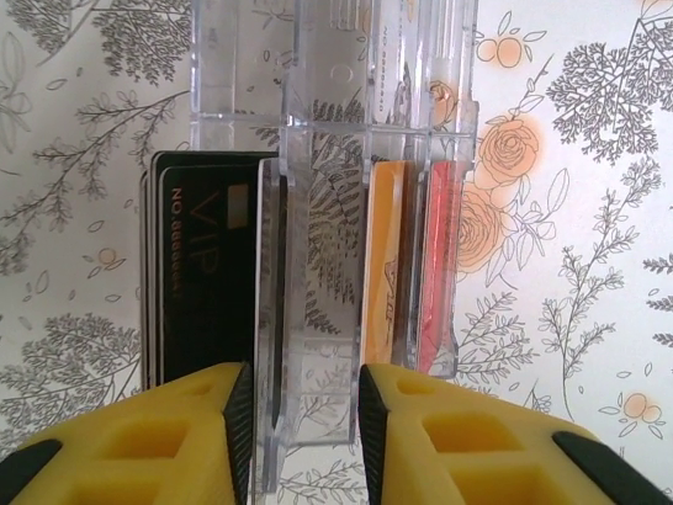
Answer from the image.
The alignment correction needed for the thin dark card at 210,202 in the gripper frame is 2.2 cm to the left and 2.4 cm up.
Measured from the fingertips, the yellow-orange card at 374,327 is 6.6 cm away.
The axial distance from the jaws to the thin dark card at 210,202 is 3.2 cm.
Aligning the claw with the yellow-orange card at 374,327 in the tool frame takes 2.3 cm to the right and 3.0 cm down.
